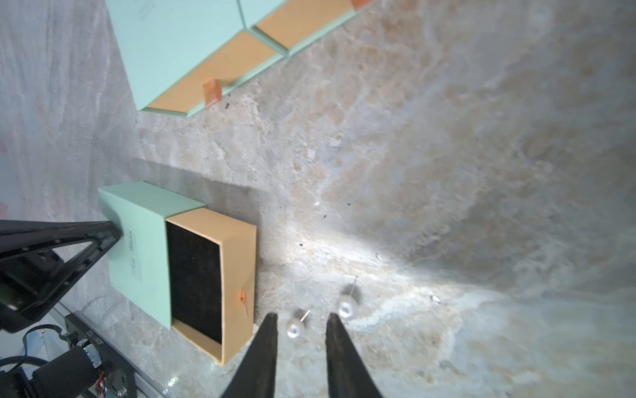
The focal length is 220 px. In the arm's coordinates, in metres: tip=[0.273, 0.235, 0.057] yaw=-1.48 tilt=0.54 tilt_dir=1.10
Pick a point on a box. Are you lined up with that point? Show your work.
Box: at (182, 259)
Spot straight below the gripper: (340, 274)
Gap right in the picture ~ -0.115 m
Gap up in the picture ~ -0.005 m (as if seen from straight overhead; perspective puts the point's pixel above the landing spot)
Picture right, in the arm's axes = (cos(yaw), sin(yaw)) = (cos(-1.48), sin(-1.48)) = (0.091, -0.996)
Picture up, in the arm's axes = (-sin(yaw), cos(yaw)) = (0.996, 0.091)
Move = gap right * picture right + gap up * picture up = -0.115 * (0.091, -0.996) + (-0.005) * (0.996, 0.091) = (-0.015, 0.114) m
New position = tip + move = (0.273, 0.235) + (-0.015, 0.114) = (0.258, 0.349) m
Length of the move = sqrt((-0.015)**2 + 0.114**2) = 0.115 m
Lined up (within 0.02 m)? 0.115 >= 0.02, so no
